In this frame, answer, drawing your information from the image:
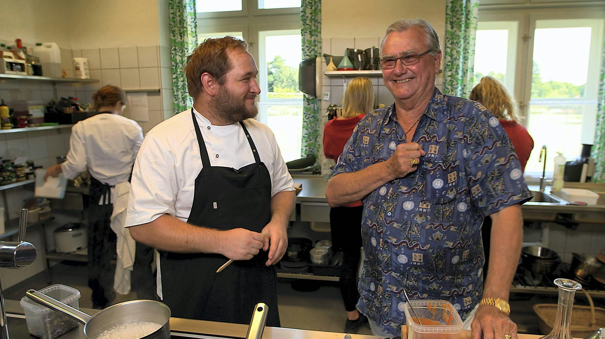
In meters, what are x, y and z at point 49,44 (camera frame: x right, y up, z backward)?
(-2.31, 1.14, -3.62)

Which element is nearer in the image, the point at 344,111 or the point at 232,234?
the point at 232,234

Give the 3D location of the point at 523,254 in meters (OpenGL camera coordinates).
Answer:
(1.63, -0.63, -2.91)

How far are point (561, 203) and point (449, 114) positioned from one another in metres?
2.02

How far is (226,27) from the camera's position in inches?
163

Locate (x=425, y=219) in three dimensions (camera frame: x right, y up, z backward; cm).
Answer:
(39, -16, -124)

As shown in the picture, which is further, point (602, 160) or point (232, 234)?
point (602, 160)

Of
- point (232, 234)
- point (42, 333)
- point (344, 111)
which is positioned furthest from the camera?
point (344, 111)

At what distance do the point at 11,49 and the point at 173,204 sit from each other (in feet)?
9.68

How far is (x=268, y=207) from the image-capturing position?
1511 mm

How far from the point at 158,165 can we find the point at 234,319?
24.1 inches

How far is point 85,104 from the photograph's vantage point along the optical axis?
4070mm

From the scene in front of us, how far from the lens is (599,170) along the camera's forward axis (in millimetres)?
3316

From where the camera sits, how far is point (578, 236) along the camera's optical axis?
3283mm

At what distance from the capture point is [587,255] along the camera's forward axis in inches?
121

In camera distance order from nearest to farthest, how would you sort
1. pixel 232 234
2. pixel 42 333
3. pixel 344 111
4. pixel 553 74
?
pixel 42 333, pixel 232 234, pixel 344 111, pixel 553 74

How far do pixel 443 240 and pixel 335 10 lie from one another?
9.30 feet

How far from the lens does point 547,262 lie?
9.13 ft

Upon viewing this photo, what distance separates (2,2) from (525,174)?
15.7ft

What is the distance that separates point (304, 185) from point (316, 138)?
27.5 inches

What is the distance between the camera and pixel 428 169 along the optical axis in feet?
4.15

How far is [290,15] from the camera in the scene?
3.97 meters
